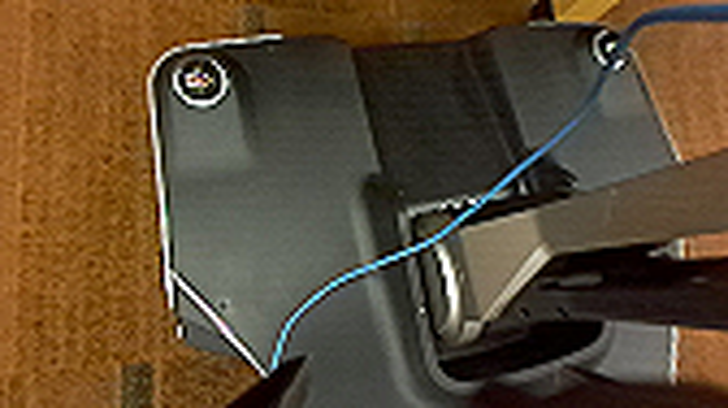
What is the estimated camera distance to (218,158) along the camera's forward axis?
0.408 meters

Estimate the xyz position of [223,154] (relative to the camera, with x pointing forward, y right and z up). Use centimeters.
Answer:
(40.9, -14.7, 5.2)

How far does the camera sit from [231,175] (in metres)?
0.408

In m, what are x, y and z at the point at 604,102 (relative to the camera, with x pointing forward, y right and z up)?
(0.527, 0.323, 0.138)

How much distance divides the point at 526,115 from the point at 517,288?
296 mm

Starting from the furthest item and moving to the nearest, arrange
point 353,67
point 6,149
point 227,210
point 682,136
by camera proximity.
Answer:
point 682,136, point 6,149, point 353,67, point 227,210

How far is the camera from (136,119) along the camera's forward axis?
66.2 cm

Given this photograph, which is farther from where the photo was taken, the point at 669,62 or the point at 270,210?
the point at 669,62

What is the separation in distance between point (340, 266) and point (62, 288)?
0.487m

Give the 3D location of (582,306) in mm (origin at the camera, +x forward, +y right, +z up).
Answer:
(248, 138, -64)

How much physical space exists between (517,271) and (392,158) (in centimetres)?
24.0

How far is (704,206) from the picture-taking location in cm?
17.7

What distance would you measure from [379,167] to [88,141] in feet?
1.691

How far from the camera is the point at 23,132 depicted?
625 millimetres

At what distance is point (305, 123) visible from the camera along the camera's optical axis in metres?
0.433

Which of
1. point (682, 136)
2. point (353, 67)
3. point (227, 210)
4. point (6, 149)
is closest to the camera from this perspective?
point (227, 210)

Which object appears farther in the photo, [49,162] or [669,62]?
[669,62]

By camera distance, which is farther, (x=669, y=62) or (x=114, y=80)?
(x=669, y=62)

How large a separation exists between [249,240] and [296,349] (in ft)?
0.384

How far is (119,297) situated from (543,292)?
24.60 inches

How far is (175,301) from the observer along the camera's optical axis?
0.376 m

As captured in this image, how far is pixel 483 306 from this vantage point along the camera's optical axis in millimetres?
309

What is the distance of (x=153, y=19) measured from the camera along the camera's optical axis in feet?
2.263
